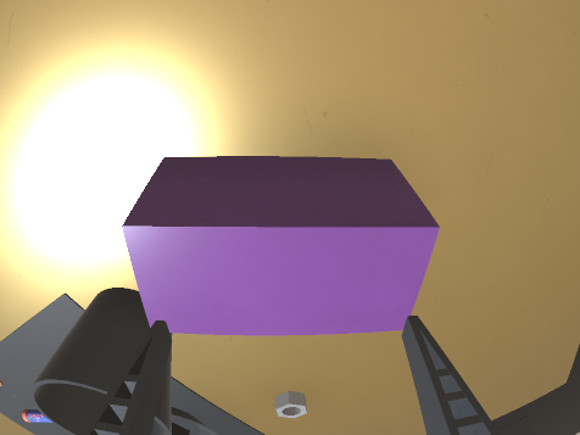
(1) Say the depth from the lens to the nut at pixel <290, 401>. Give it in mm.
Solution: 283
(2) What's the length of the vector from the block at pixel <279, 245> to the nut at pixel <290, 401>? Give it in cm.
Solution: 21.3
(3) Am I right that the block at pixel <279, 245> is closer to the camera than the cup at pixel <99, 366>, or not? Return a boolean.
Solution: True
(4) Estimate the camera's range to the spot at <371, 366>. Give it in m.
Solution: 0.279
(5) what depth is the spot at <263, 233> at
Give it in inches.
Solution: 5.0
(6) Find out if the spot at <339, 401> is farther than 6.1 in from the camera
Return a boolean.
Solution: True
